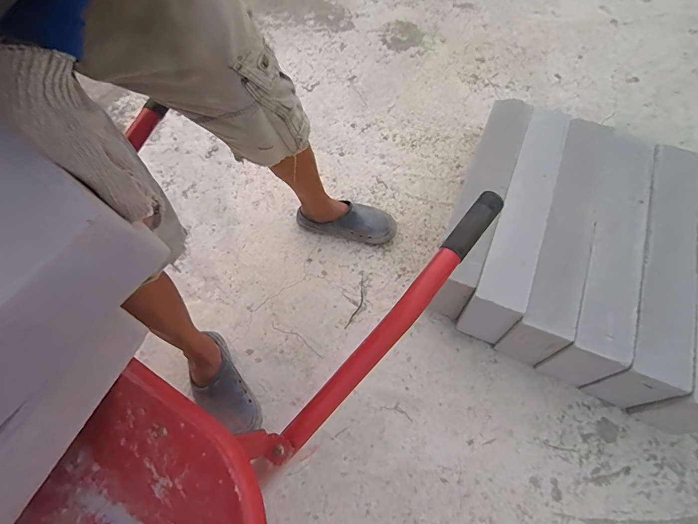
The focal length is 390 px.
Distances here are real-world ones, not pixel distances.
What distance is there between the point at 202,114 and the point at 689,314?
952 mm

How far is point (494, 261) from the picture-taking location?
31.72 inches

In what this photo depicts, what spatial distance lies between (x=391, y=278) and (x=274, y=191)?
1.459 feet

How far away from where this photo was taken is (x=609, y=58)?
1.330 meters

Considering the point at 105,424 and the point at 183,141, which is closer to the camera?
the point at 105,424

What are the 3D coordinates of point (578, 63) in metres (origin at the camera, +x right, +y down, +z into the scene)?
(0.803, -0.695, 1.351)

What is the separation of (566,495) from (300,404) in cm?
58.0

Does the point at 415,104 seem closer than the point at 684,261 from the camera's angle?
No

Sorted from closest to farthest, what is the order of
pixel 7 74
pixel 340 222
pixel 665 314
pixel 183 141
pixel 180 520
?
pixel 7 74, pixel 180 520, pixel 665 314, pixel 340 222, pixel 183 141

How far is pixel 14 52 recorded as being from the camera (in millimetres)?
286

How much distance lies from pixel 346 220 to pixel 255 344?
1.309 ft

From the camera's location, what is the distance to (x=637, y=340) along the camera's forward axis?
2.366 feet

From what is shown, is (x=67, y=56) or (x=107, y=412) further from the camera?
(x=107, y=412)

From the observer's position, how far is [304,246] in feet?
3.517

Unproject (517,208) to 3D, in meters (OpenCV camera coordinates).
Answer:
(0.379, -0.121, 0.868)

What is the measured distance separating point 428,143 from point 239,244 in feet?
2.172

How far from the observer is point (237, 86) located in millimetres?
557

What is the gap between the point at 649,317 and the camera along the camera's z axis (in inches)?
29.29

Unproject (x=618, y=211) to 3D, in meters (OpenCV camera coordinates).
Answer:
(0.593, -0.111, 0.846)

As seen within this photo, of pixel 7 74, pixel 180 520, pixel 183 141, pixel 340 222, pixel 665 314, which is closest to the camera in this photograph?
pixel 7 74

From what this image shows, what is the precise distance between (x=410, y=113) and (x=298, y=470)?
3.599 feet

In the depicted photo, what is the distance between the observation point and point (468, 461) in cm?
81.5

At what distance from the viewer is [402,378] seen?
0.901 m
